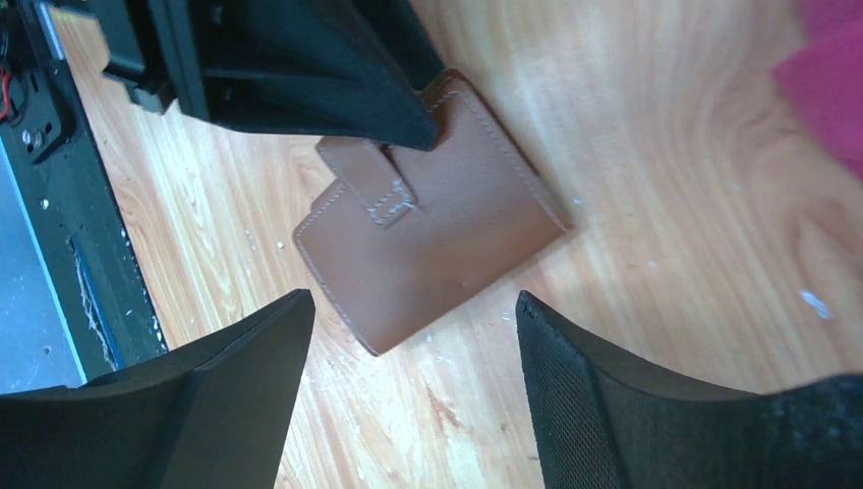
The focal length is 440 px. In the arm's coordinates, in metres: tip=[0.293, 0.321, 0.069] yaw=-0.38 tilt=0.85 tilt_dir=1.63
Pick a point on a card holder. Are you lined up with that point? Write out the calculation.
Card holder: pixel (426, 221)
Going straight down, the gripper lands at: (447, 281)
Offset right in the image ≈ -0.009 m
Offset up in the image ≈ 0.025 m
Image right, in the arm's axes = (cos(yaw), sin(yaw)) = (cos(-0.38), sin(-0.38)) = (0.929, -0.371)
Image up, in the arm's axes = (-sin(yaw), cos(yaw)) = (0.371, 0.929)
Move = offset right × image right + offset up × image up = -0.009 × (0.929, -0.371) + 0.025 × (0.371, 0.929) = (0.001, 0.027) m
New position = tip + move = (0.293, 0.321) + (0.001, 0.027) = (0.294, 0.348) m
Distance to move = √(0.001² + 0.027²) = 0.027 m
Lined up (within 0.02 m)? 0.027 ≥ 0.02, so no
